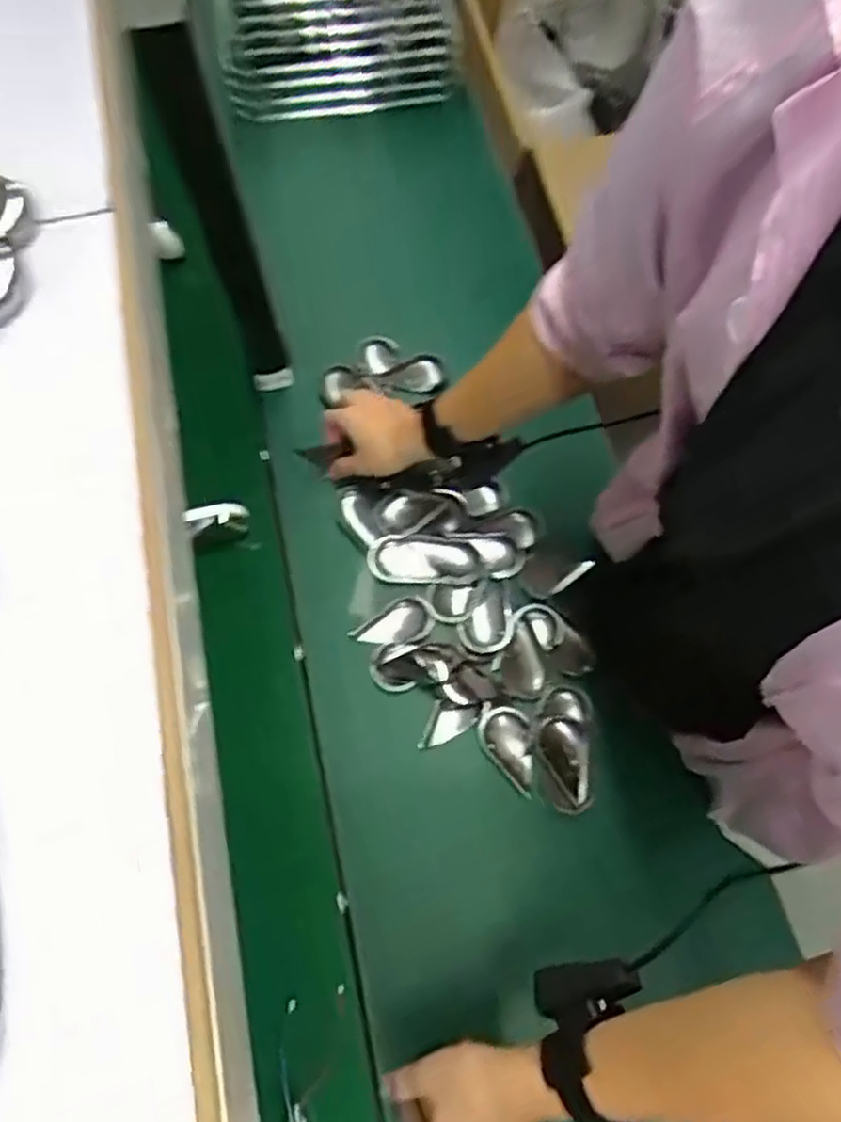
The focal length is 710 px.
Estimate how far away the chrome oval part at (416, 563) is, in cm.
77.2
